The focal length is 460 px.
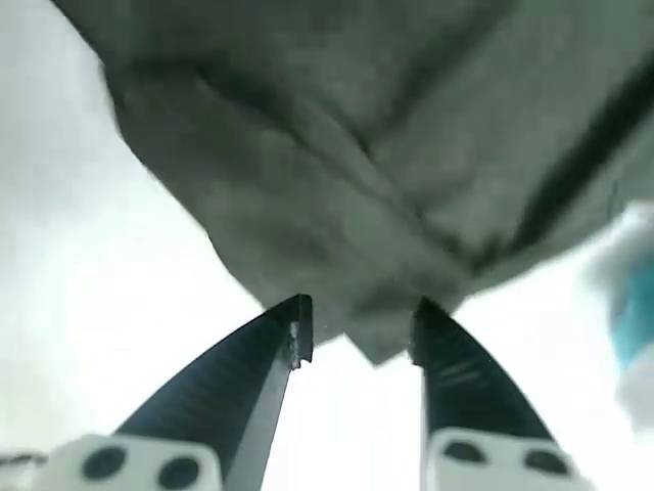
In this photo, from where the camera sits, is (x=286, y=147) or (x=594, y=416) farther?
(x=594, y=416)

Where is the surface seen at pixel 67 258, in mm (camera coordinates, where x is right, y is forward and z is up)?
(-101, 186, -8)

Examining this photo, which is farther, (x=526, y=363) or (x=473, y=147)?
(x=526, y=363)

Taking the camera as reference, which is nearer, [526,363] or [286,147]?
[286,147]

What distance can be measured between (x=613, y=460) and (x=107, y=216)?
0.811 ft

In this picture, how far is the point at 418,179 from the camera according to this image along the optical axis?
15.8cm

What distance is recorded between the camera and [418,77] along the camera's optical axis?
143 millimetres

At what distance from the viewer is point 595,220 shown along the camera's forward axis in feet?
0.521

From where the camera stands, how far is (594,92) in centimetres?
14.1

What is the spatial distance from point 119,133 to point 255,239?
0.193ft

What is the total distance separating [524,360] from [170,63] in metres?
0.174

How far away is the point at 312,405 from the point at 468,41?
0.162 meters

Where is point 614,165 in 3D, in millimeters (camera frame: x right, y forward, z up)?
(93, 148, 23)

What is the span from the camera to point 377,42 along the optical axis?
14.0 centimetres

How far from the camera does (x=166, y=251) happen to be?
0.593 ft

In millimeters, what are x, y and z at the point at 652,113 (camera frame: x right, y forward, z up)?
(99, 139, 38)

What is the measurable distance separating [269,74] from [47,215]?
4.05 inches

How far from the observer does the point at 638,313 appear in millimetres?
160

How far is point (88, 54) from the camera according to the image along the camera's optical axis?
0.148 meters

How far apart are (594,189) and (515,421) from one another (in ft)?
0.327

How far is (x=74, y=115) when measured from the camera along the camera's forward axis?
0.158 m
